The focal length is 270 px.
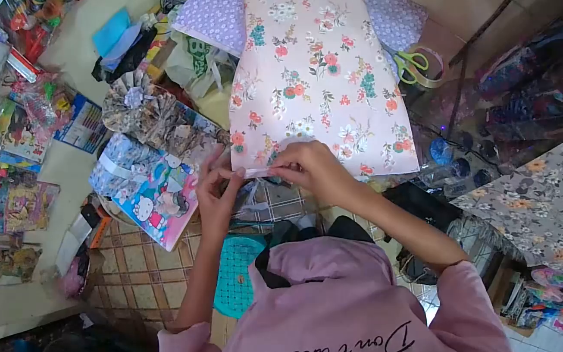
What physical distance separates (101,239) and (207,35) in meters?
1.549

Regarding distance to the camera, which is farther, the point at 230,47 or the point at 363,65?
the point at 230,47

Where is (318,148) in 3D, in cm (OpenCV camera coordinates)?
(4.8, -3.6, 34.3)

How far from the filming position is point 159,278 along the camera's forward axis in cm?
141.0

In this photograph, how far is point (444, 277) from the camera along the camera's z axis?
321mm

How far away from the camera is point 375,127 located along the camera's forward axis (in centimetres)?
40.0

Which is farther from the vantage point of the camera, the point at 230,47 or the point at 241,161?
the point at 230,47

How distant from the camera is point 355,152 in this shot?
16.10 inches

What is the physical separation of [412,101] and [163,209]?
2.949 feet

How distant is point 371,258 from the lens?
0.475 meters

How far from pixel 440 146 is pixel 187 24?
2.328 feet

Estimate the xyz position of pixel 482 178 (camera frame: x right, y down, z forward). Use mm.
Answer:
(586, 18, 610)

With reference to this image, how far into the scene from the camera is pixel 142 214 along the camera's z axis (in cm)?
93.9

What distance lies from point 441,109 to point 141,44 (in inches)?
46.60

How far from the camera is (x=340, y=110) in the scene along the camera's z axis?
1.311 feet

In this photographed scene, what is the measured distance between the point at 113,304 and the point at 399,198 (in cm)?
194.0

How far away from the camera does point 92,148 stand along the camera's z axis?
1278 mm

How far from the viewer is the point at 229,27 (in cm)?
47.9

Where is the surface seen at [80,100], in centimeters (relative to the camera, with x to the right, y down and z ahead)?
(-100.2, -35.1, 99.5)

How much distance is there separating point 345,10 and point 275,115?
21.8 cm
